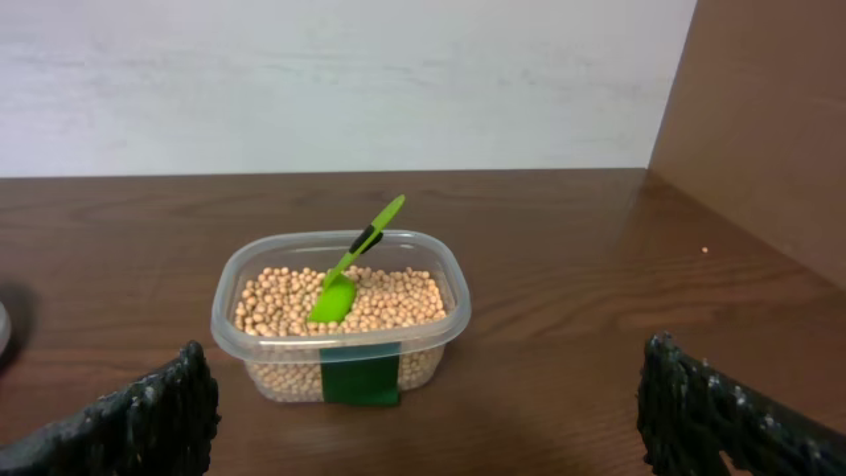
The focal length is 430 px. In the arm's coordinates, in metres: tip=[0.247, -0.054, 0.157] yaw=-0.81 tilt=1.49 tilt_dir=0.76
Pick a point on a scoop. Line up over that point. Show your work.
Scoop: pixel (336, 298)
Where the gripper would land: below the picture
Gap right in the picture ~ -0.055 m
Gap up in the picture ~ 0.177 m
Picture right, in the arm's axes = (cos(yaw), sin(yaw)) = (cos(-0.81), sin(-0.81)) = (0.689, -0.724)
Picture up, in the arm's axes = (-sin(yaw), cos(yaw)) = (0.724, 0.689)
Move = gap right * picture right + gap up * picture up = -0.055 * (0.689, -0.724) + 0.177 * (0.724, 0.689) = (0.090, 0.162) m
Goal = tip + move = (0.247, -0.054) + (0.090, 0.162) = (0.337, 0.108) m
Length of the move = sqrt(0.090**2 + 0.162**2) = 0.185 m
Lined up already (within 0.02 m)? 0.185 >= 0.02, so no
